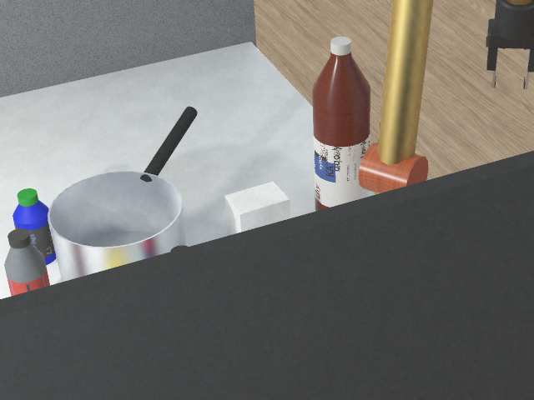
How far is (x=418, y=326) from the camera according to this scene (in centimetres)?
96.6

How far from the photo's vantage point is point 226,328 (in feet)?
2.88

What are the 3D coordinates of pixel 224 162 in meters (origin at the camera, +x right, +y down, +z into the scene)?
(-0.076, -0.066, 1.903)

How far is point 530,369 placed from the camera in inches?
41.85

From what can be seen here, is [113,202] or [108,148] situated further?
[108,148]

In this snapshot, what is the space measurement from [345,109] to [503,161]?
27.03 inches

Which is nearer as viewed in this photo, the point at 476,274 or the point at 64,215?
the point at 476,274

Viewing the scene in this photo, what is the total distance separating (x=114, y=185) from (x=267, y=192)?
0.790 feet

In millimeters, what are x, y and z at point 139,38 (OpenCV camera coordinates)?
(-259, -329, 2194)

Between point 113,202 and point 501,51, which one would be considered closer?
point 113,202

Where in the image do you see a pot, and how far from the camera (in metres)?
[119,215], 1.721 metres

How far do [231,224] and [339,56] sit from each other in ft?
1.03

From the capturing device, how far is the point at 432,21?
14.571 feet

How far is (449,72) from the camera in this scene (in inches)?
159.98

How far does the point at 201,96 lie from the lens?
210.9 cm

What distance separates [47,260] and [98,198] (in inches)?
4.86

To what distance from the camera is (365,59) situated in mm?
4185

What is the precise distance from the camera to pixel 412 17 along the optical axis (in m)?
1.42
